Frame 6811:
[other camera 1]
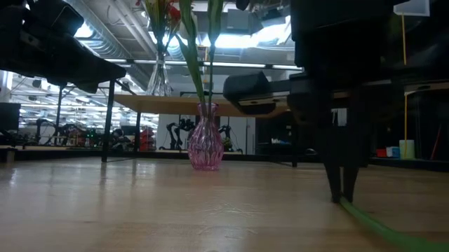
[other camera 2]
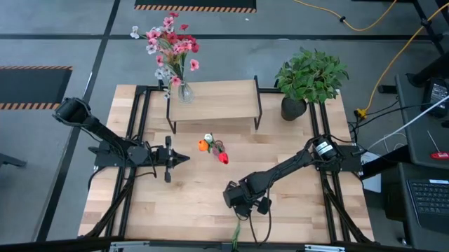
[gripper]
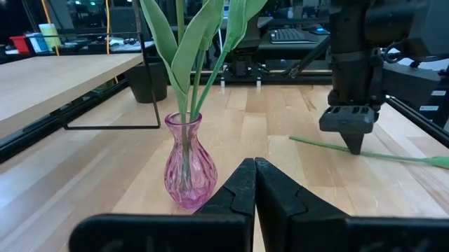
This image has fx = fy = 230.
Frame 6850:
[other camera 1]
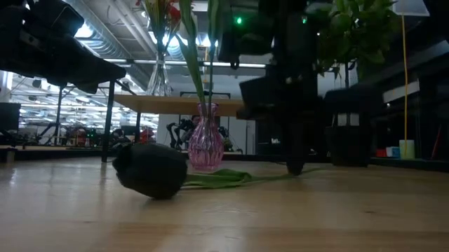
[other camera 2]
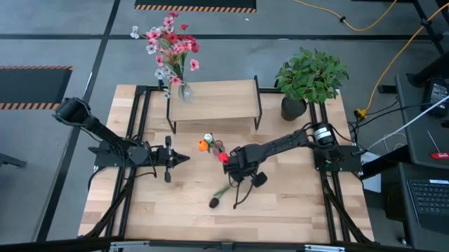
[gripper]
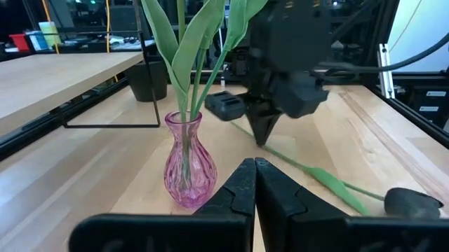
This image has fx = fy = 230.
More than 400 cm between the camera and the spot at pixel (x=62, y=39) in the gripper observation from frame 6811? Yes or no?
No.

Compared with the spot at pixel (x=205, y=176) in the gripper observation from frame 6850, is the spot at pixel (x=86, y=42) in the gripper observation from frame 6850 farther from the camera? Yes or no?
Yes.

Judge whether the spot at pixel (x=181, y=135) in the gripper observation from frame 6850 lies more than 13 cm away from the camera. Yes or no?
Yes.

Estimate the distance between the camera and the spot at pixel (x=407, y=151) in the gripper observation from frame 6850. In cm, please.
35.4

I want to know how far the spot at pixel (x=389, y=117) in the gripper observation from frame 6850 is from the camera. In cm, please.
46.5

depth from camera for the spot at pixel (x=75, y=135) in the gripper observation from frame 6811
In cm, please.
44.3

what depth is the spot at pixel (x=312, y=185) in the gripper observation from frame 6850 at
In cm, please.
29.4

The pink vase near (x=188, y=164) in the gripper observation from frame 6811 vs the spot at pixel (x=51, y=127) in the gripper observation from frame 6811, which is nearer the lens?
pink vase near (x=188, y=164) in the gripper observation from frame 6811

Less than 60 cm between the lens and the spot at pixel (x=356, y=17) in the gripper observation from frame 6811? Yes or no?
Yes.

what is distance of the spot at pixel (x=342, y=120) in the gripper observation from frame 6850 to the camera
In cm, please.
45.6

